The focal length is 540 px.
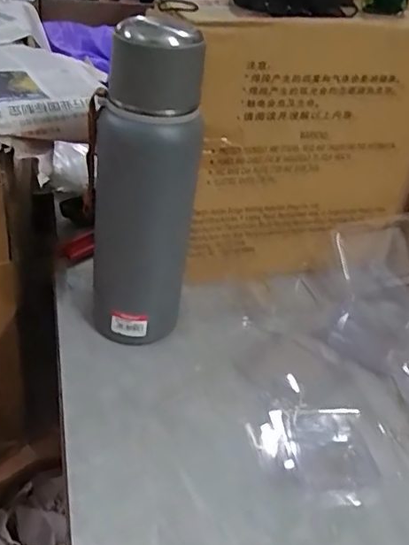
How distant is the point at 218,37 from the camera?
0.440m

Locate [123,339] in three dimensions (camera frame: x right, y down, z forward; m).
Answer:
(-0.076, 0.062, 0.504)

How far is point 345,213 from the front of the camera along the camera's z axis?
606 millimetres

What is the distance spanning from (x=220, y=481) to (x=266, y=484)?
0.109 feet

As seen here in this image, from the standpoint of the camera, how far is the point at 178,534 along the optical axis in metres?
0.375

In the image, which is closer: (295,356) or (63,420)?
(63,420)

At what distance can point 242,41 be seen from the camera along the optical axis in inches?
17.72

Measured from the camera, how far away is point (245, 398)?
472 millimetres

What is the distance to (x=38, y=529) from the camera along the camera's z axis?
0.659 metres

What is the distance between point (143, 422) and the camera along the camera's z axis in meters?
0.444

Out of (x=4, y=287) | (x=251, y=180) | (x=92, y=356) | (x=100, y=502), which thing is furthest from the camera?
(x=4, y=287)

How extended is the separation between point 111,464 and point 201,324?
0.170 metres

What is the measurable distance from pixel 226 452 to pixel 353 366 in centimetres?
15.7

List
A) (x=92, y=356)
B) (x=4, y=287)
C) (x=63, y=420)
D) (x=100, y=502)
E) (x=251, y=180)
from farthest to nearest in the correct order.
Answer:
(x=4, y=287), (x=251, y=180), (x=92, y=356), (x=63, y=420), (x=100, y=502)

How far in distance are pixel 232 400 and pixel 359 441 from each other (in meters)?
0.105

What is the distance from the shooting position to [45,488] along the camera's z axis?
2.290ft

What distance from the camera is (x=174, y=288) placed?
497 mm

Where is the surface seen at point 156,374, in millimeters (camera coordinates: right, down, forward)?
(-44, 91, 483)

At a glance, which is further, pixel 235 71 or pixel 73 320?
pixel 73 320

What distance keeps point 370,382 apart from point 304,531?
0.540ft

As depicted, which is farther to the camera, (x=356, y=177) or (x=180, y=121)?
(x=356, y=177)

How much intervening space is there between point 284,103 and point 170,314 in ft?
0.731

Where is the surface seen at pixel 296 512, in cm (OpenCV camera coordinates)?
(6.4, 16.9, 39.5)
